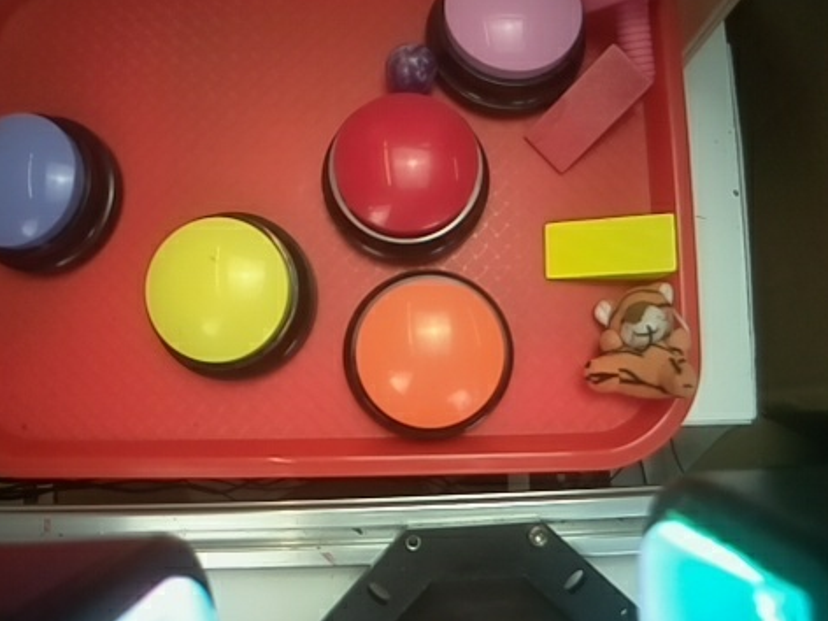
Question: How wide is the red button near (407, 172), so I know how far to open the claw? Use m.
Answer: 0.079 metres.

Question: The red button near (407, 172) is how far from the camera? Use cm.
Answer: 28.7 centimetres.

